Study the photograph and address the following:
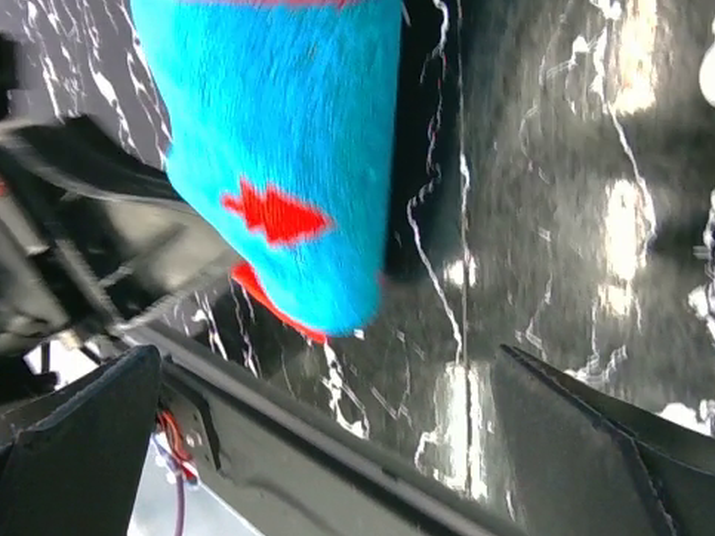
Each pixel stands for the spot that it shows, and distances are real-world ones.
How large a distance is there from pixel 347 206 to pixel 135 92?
21.4cm

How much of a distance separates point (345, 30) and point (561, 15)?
0.057 metres

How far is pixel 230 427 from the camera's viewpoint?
1.373 ft

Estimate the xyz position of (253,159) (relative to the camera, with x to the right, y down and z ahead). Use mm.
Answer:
(-31, -33, 174)

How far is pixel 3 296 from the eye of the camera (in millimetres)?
256

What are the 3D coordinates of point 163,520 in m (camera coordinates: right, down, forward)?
(-0.227, 0.295, 0.656)

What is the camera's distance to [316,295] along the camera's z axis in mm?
204

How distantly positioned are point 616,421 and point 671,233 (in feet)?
0.269

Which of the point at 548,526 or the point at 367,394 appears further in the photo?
the point at 367,394

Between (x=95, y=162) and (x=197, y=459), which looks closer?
(x=95, y=162)

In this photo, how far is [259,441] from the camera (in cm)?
39.1

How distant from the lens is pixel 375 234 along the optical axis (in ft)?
0.667

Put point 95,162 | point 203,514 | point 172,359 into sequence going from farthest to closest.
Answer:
point 203,514 > point 172,359 > point 95,162

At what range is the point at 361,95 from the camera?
0.554 ft

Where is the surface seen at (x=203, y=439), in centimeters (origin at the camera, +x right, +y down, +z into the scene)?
(-12.1, 13.4, 44.6)

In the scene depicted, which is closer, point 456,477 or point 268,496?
point 456,477

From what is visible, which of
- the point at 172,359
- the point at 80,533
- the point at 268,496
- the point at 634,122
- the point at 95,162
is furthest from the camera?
the point at 172,359

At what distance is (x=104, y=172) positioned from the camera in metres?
0.241

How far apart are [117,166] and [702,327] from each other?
0.225 m

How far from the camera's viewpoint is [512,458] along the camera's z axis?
13.4 centimetres

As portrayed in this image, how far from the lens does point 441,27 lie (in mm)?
182

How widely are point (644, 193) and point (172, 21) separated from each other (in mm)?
136

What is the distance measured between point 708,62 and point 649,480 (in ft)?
0.345
